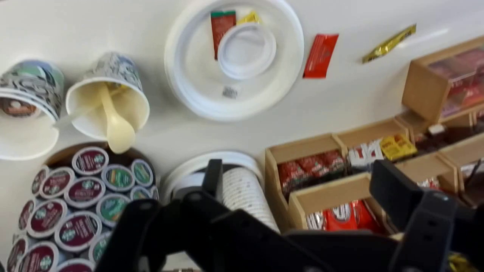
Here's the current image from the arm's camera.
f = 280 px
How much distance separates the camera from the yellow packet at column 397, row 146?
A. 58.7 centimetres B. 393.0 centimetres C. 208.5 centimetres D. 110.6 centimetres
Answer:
A.
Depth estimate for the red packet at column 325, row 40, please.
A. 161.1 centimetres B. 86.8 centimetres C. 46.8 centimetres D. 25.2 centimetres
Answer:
C.
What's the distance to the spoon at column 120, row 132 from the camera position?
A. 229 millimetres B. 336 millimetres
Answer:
B.
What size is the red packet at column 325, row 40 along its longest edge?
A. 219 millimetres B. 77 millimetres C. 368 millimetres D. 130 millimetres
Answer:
B.
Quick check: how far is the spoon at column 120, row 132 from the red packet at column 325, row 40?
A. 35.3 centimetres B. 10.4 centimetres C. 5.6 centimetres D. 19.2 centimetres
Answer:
A.
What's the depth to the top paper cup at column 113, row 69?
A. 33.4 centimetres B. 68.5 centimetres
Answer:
A.
